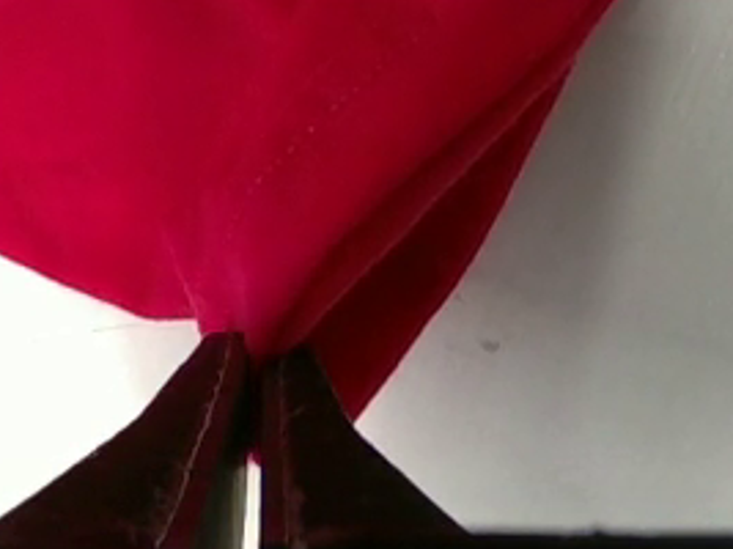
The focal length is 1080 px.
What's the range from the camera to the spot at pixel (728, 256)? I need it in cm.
15.2 centimetres.
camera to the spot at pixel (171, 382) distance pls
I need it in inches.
4.8 inches.
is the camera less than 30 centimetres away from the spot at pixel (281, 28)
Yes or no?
Yes.
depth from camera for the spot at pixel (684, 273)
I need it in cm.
15.5 centimetres.
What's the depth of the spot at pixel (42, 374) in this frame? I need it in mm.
203 millimetres.
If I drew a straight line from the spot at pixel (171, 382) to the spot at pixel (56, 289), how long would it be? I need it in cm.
7.9 centimetres.
